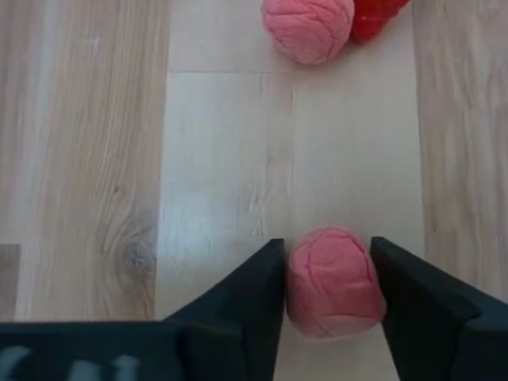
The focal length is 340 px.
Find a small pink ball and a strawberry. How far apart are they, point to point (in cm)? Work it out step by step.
Small pink ball: at (308, 24), depth ≈ 10.0 cm
Strawberry: at (374, 19), depth ≈ 11.1 cm
Difference in the image plane ≈ 2.3 cm
Depth difference = 11.1 - 10.0 = 1.1 cm
Straight-line distance = √(difference in the image plane² + depth difference²) = √(2.3² + 1.1²) = 2.5 cm
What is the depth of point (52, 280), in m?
0.109
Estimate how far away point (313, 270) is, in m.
0.088
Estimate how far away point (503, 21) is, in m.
0.125
